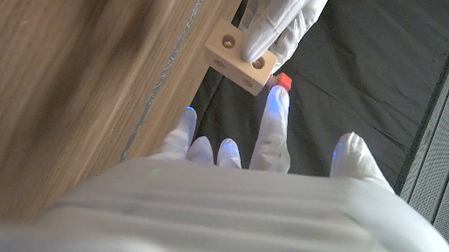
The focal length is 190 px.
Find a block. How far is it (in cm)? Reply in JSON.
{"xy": [237, 57], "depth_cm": 16.3}
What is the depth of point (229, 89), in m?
0.647
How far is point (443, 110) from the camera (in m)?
1.464
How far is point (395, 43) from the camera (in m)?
0.749
